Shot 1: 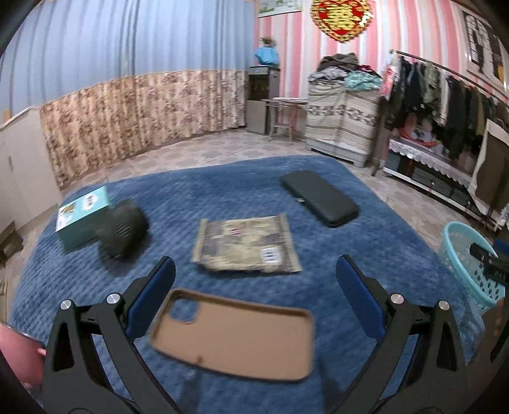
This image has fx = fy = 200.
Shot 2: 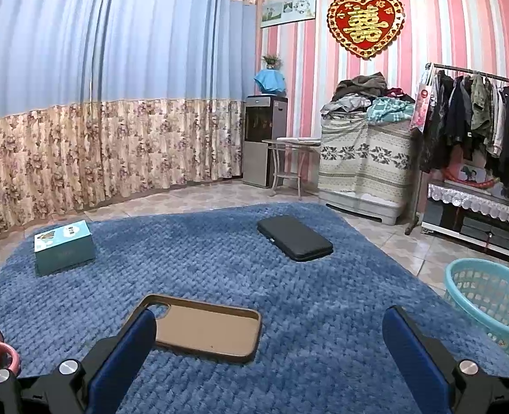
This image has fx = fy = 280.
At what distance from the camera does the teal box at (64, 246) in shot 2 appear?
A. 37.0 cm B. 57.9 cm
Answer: A
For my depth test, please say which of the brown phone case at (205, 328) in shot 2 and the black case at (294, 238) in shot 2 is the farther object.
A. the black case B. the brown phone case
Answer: A
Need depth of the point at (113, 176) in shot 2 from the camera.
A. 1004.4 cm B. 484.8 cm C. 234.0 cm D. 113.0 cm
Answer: C
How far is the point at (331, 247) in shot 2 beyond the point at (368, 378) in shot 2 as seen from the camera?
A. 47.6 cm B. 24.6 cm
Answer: B
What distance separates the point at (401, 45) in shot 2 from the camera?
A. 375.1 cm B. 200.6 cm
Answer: B
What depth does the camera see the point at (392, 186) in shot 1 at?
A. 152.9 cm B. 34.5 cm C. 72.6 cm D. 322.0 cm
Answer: A
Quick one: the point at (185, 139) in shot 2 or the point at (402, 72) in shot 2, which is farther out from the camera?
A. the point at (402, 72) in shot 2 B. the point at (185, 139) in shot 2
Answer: B
